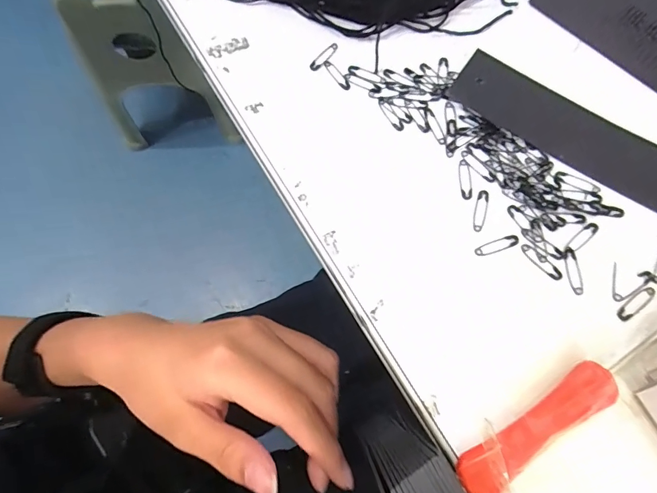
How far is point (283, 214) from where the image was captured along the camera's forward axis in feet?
3.954

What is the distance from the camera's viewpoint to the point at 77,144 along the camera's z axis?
1.185 metres

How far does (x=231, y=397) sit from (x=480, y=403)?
0.104 metres

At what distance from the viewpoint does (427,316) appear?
0.524ft

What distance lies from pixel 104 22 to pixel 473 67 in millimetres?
726

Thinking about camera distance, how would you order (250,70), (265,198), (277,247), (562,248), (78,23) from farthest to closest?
(277,247) → (265,198) → (78,23) → (250,70) → (562,248)

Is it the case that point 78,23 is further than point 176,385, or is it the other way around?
point 78,23

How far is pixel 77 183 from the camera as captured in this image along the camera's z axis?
50.12 inches

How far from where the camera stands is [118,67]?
2.631ft

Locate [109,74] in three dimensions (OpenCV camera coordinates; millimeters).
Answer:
(-454, -356, 842)

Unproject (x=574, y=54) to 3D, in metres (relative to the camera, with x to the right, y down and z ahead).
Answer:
(0.119, -0.093, 0.197)

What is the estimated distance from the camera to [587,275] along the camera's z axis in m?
0.162

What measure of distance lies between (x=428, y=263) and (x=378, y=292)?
0.024 m

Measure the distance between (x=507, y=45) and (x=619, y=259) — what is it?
113 millimetres

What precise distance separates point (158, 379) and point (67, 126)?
1.238 meters

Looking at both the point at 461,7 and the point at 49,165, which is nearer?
the point at 461,7

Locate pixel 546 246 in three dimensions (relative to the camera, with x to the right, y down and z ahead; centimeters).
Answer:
(8.9, 0.0, 16.5)

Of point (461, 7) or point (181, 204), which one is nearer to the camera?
point (461, 7)

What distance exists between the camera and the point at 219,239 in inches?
50.42

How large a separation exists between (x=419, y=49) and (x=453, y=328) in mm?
134

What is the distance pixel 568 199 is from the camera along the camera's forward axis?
0.567 ft

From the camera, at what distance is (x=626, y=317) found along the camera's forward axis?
0.515 ft

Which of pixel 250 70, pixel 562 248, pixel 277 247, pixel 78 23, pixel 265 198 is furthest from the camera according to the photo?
pixel 277 247
